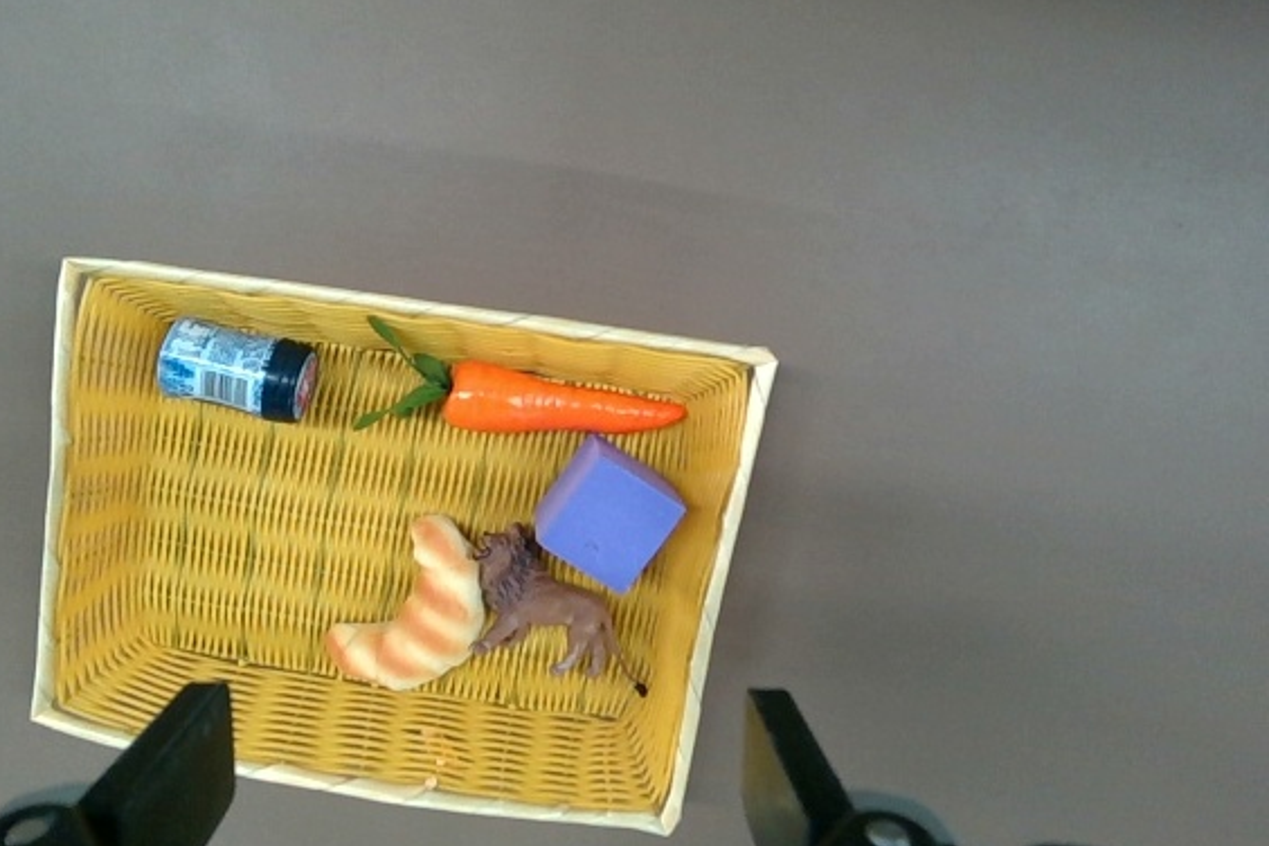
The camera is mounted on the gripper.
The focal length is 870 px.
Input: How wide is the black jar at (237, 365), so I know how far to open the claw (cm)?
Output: ~4 cm
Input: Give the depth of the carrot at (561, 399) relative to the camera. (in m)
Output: ~0.51 m
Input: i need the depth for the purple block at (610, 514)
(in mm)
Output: ~482 mm
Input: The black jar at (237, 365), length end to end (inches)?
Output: ~3 in
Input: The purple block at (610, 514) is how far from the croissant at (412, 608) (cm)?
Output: ~14 cm
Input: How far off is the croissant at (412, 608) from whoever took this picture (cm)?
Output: ~53 cm
